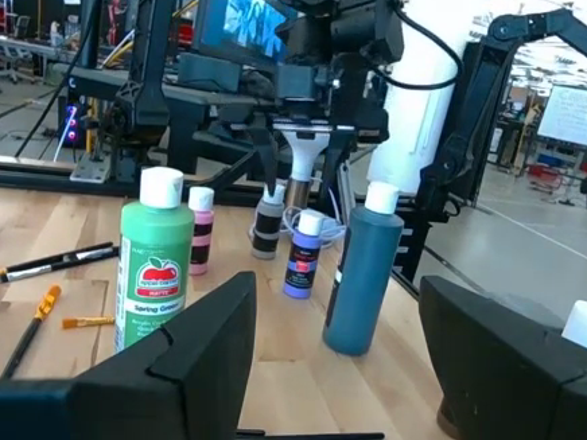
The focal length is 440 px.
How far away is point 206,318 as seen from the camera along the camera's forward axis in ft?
0.262

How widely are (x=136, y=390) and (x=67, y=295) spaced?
0.427m

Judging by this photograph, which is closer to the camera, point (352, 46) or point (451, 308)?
point (451, 308)

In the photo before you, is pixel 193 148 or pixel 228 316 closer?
pixel 228 316

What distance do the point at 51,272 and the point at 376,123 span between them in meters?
0.373

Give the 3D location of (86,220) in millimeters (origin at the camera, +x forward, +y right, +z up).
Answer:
(578, -273, 0)

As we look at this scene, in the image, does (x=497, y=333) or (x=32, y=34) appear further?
(x=32, y=34)

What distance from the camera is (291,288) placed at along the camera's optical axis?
0.503m

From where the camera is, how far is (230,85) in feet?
2.911

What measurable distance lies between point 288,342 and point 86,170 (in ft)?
1.543

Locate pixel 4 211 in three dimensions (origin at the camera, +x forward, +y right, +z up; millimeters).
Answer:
(555, -367, 10)

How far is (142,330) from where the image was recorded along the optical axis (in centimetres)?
30.7

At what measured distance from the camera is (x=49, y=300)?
400 millimetres

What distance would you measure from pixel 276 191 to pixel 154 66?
264 millimetres

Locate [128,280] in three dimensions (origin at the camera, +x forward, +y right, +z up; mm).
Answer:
(301, -113, -42)

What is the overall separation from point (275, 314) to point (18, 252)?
28.9cm

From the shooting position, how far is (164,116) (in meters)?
0.659

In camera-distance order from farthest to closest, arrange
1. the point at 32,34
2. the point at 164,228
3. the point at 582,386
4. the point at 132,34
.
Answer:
the point at 32,34, the point at 132,34, the point at 164,228, the point at 582,386

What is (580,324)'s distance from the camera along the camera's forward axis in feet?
0.704

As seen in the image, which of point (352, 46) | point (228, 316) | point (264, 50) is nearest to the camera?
point (228, 316)

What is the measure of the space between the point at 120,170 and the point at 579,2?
15.555 ft

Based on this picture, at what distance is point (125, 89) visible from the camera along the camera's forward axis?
2.086 ft

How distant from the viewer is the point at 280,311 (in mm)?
463
